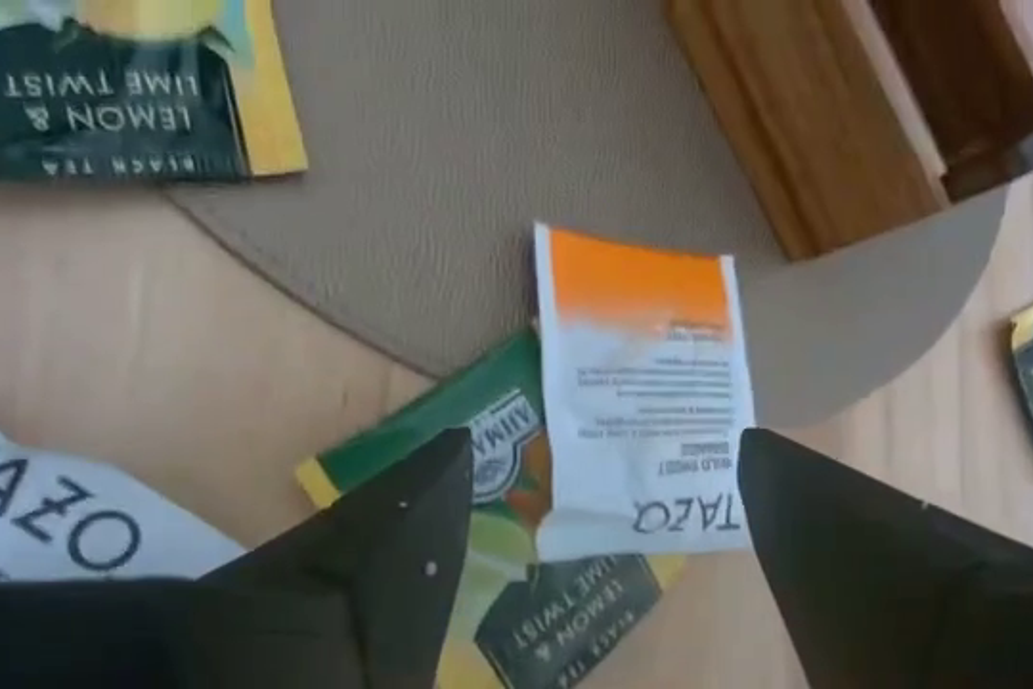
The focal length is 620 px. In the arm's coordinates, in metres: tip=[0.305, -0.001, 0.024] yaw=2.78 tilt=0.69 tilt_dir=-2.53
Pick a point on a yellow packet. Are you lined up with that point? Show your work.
Yellow packet: pixel (111, 88)
Where the gripper would land if lowered vertically: (540, 457)
Error right in the picture ≈ -0.088 m
Error up in the picture ≈ 0.065 m
Picture right, in the arm's axes = (cos(yaw), sin(yaw)) = (cos(2.78), sin(2.78)) = (-0.935, 0.354)
Picture up, in the arm's axes = (-sin(yaw), cos(yaw)) = (-0.354, -0.935)
Move = error right * picture right + error up * picture up = -0.088 * (-0.935, 0.354) + 0.065 * (-0.354, -0.935) = (0.059, -0.092) m
Goal = tip + move = (0.305, -0.001) + (0.059, -0.092) = (0.364, -0.093) m
Distance to move = sqrt(0.059^2 + (-0.092)^2) = 0.109 m
Lined up (within 0.02 m)? 0.109 >= 0.02, so no
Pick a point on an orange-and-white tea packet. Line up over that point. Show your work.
Orange-and-white tea packet: pixel (647, 381)
Where the gripper would land if lowered vertically: (540, 457)
Error right in the picture ≈ 0.027 m
Error up in the picture ≈ 0.018 m
Picture right, in the arm's axes = (cos(yaw), sin(yaw)) = (cos(2.78), sin(2.78)) = (-0.935, 0.354)
Picture up, in the arm's axes = (-sin(yaw), cos(yaw)) = (-0.354, -0.935)
Move = error right * picture right + error up * picture up = 0.027 * (-0.935, 0.354) + 0.018 * (-0.354, -0.935) = (-0.032, -0.007) m
Goal = tip + move = (0.305, -0.001) + (-0.032, -0.007) = (0.273, -0.008) m
Distance to move = sqrt((-0.032)^2 + (-0.007)^2) = 0.033 m
Lined up before moving (within 0.02 m)? 0.033 >= 0.02, so no
